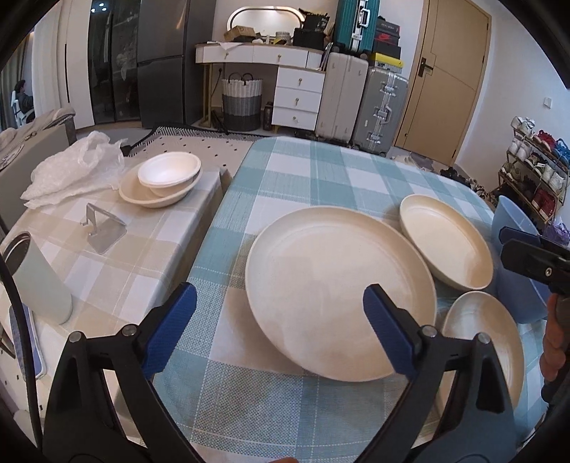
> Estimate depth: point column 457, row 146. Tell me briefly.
Maybe 2.17 meters.
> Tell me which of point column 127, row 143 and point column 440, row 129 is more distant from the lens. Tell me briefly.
point column 440, row 129
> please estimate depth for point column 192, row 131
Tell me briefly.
Roughly 1.88 meters from the viewpoint.
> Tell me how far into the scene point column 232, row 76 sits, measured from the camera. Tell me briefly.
Looks like 1.82 meters.
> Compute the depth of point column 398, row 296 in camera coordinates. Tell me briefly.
About 0.24 meters from the camera.
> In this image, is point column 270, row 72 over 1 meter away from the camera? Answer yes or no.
Yes
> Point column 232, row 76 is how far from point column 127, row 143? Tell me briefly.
Approximately 1.24 meters.
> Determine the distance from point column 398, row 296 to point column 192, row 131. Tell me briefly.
Roughly 2.16 meters.
